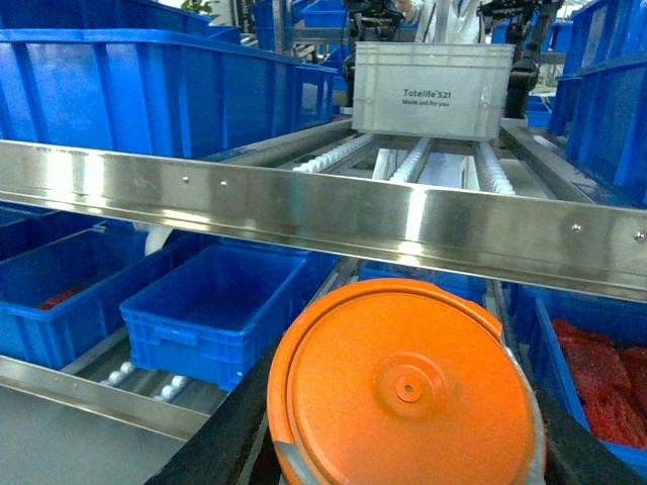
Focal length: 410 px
the surface at column 31, row 264 camera distance:
1.204m
the surface at column 439, row 127 depth:
1.070m
the orange cap @ column 344, row 354 observed depth:
0.069m
the surface at column 127, row 198 observed depth:
0.590m
